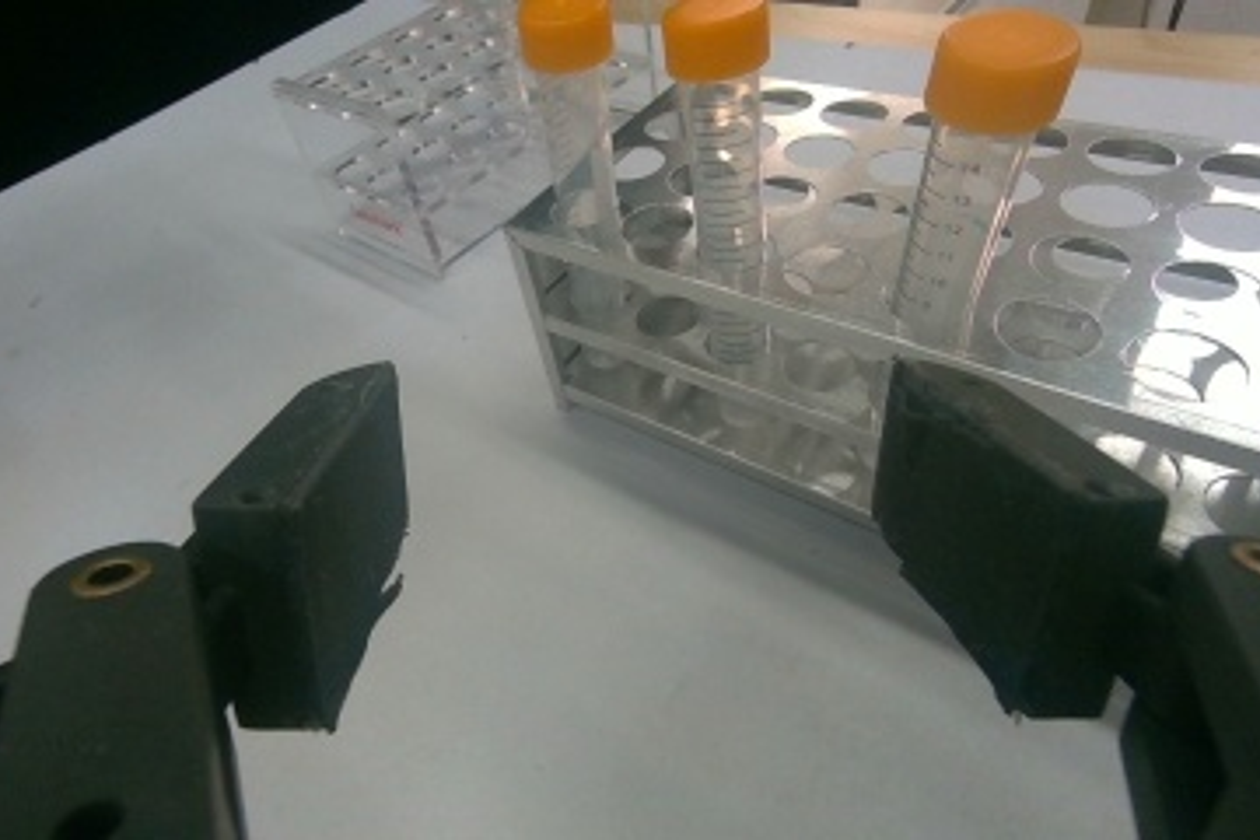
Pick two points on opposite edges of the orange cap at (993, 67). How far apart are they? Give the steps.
Actual size ~ 2.0 cm
Edge pixels: (941, 50), (1067, 92)
Apparent size = sqrt((1067 - 941)**2 + (92 - 50)**2) = 133 px
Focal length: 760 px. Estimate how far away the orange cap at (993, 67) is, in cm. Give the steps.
Depth = focal length * actual size / apparent size = 760 * 2.0 / 133 = 11.4 cm
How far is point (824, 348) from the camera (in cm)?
17.9
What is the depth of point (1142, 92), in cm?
33.3
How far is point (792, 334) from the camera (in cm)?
17.1
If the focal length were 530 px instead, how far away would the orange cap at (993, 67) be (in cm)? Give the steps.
Depth = focal length * actual size / apparent size = 530 * 2.0 / 133 = 8.0 cm
